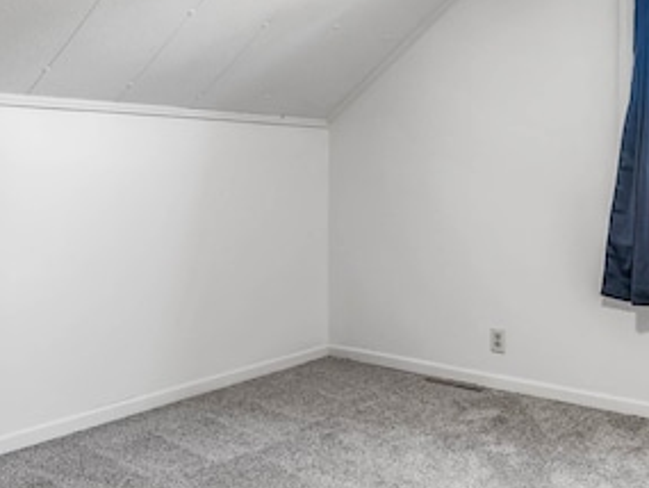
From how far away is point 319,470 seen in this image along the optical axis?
126 inches

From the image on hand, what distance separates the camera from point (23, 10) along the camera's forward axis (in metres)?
2.98

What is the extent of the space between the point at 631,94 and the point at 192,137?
2006 millimetres

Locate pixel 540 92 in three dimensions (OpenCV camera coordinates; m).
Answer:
(1.00, -0.70, 3.88)

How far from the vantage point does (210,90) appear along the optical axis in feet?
13.1

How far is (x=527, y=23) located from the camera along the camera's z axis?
389 cm

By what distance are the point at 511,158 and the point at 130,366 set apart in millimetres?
1950

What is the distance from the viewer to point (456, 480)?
10.1 feet

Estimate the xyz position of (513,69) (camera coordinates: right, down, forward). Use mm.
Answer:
(892, -821, 3955)

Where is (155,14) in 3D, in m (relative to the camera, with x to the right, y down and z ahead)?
(-0.63, -0.87, 3.28)

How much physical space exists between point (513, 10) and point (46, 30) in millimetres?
2061

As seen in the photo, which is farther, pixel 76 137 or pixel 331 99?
pixel 331 99

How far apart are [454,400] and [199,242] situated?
55.0 inches

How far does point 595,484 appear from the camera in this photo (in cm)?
298

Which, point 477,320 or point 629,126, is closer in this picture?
point 629,126

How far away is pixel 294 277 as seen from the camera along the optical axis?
467 centimetres

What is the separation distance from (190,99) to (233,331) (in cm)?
116

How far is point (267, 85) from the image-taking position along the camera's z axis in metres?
4.15

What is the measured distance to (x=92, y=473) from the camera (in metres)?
3.27

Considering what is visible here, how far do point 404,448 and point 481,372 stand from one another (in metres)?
0.94

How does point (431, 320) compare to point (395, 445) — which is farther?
point (431, 320)
